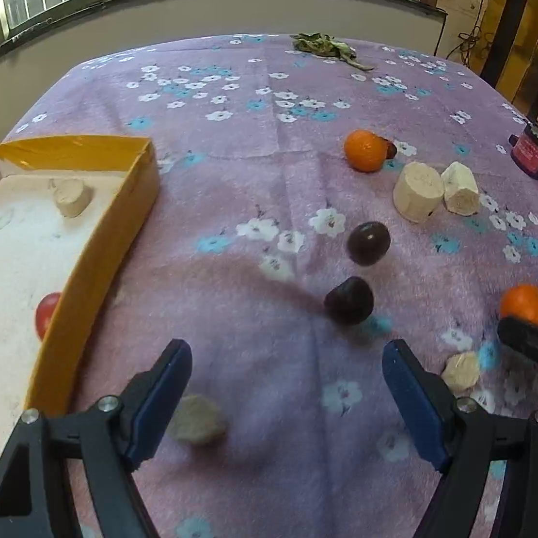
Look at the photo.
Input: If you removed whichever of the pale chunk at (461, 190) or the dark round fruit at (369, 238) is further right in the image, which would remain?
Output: the dark round fruit
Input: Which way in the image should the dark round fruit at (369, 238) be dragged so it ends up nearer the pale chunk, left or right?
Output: right
